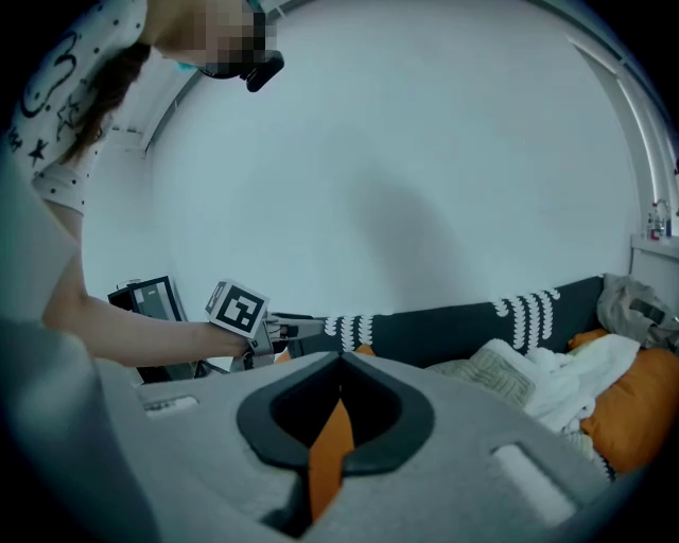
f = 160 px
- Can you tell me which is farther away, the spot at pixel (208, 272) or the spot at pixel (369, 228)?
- The spot at pixel (208, 272) is further.
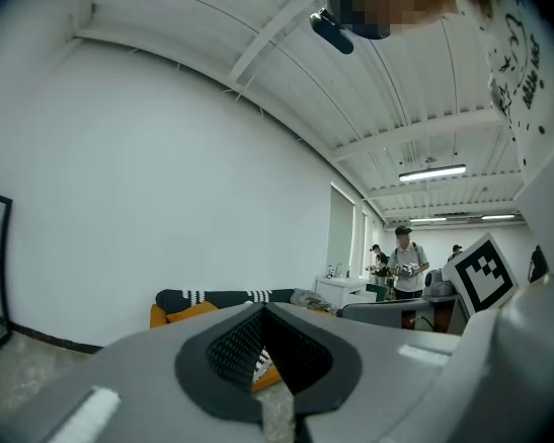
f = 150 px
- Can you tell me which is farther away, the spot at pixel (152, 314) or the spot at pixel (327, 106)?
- The spot at pixel (327, 106) is further.
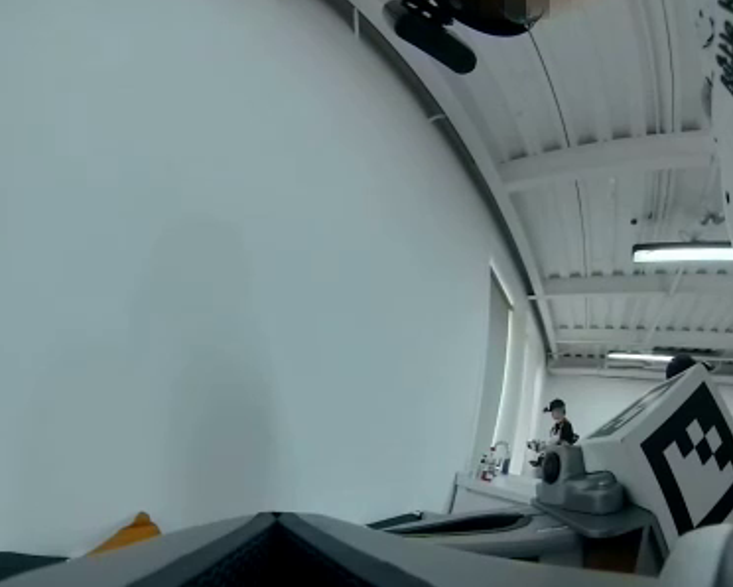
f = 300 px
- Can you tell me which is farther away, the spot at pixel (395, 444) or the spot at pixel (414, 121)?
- The spot at pixel (414, 121) is further.
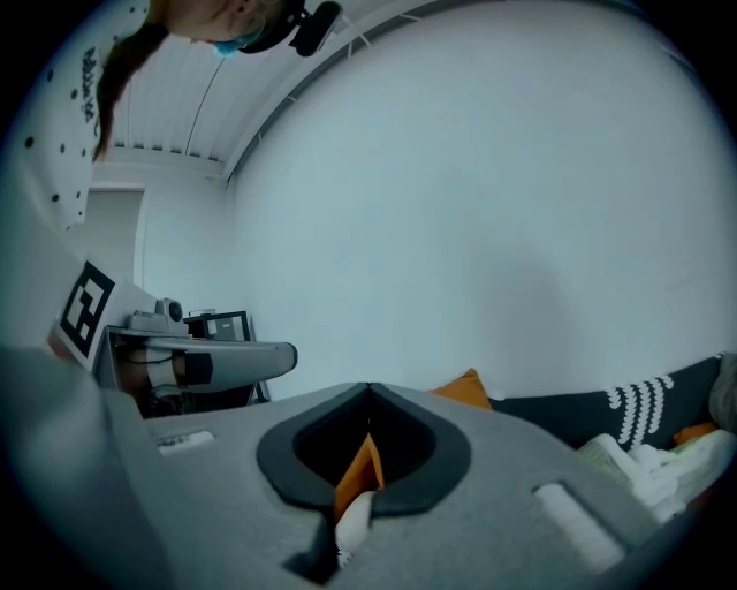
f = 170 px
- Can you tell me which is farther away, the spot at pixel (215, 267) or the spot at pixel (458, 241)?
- The spot at pixel (215, 267) is further.
